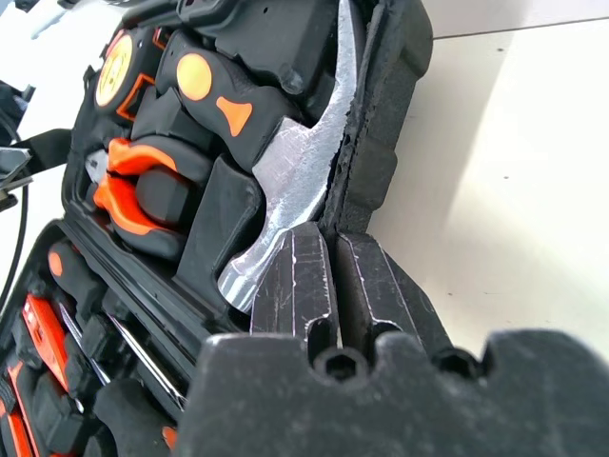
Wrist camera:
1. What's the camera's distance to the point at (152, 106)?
~19.5 centimeters
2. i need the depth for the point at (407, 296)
~6.9 centimeters
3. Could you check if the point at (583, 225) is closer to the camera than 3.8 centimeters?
no
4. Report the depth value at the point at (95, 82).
~24.5 centimeters
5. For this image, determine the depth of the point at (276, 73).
~12.8 centimeters
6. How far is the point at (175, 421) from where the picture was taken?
~14.2 centimeters
